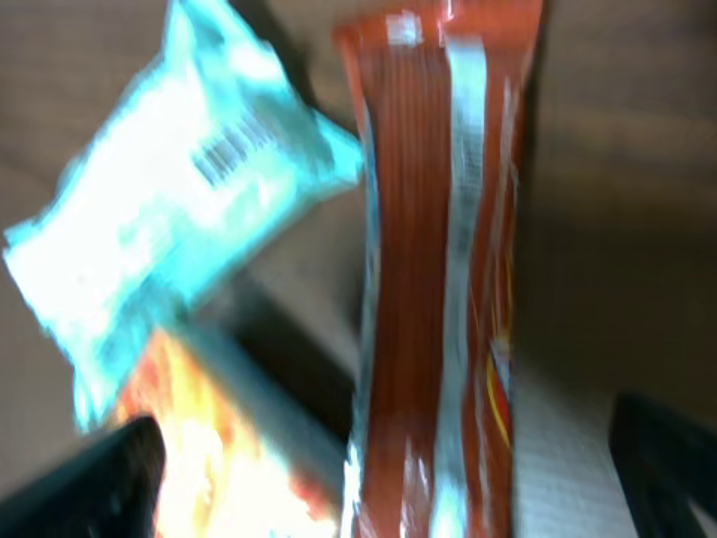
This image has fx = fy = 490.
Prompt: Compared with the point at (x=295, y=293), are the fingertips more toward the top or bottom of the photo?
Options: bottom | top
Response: bottom

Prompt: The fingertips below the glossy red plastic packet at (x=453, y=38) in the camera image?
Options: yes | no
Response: yes

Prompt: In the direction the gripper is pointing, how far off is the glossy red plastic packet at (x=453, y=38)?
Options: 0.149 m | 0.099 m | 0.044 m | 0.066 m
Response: 0.066 m

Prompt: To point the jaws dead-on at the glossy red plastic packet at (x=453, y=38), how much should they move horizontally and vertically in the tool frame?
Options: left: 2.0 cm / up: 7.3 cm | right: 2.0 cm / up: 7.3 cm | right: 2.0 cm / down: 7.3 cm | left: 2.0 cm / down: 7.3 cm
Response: right: 2.0 cm / up: 7.3 cm

